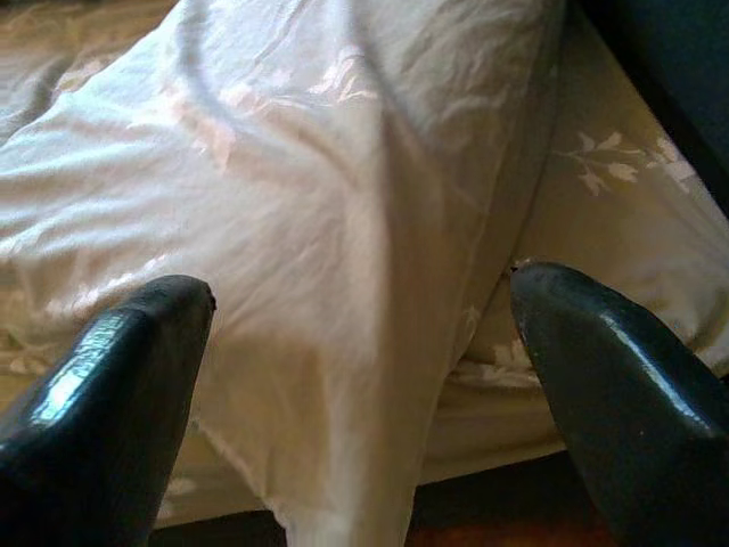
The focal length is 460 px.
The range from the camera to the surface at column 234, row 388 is 22.3 cm.
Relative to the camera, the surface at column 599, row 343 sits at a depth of 7.1 cm.
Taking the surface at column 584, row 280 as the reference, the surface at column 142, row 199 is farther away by 17.7 cm.
